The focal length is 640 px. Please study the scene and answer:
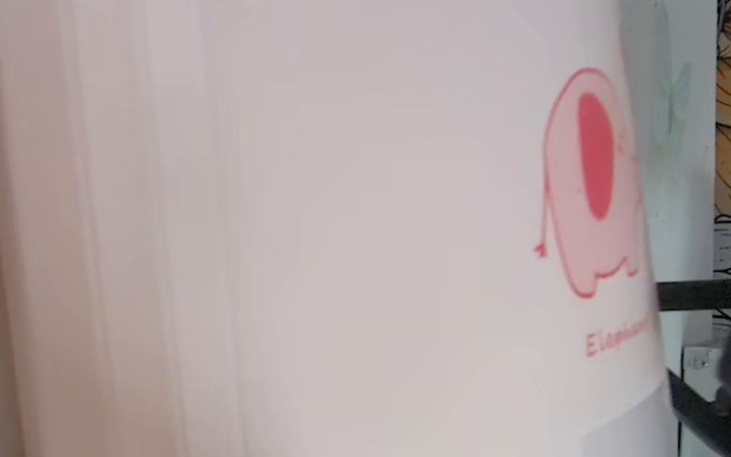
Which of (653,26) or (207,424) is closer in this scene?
(207,424)

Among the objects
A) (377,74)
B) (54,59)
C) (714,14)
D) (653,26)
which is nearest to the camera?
(54,59)

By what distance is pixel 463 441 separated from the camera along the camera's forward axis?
123mm

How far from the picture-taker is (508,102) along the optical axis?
0.14m

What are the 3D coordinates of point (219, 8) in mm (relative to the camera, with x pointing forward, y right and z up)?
(95, -22, 30)

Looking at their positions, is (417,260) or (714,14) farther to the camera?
(714,14)

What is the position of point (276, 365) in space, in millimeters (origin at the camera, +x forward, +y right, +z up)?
(96, -14, -20)

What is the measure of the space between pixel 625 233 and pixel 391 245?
7.5cm

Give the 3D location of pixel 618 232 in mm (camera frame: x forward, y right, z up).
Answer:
(164, 55, -2)

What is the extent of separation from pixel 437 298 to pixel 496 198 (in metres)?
0.03

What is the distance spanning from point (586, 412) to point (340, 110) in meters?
0.09

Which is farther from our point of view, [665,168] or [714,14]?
[714,14]

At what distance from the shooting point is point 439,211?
0.12 meters

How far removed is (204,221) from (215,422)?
1.09 inches

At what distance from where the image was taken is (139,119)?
8.6 centimetres

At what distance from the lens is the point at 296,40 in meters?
0.10

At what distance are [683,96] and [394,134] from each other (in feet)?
1.50

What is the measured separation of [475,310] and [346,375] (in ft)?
0.11

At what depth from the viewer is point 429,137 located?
12.3cm

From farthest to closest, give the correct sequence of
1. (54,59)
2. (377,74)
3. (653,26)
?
(653,26) > (377,74) > (54,59)

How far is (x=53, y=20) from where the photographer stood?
0.265 ft

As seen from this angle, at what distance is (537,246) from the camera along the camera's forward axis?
14.3 cm

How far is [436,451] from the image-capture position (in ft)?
0.39
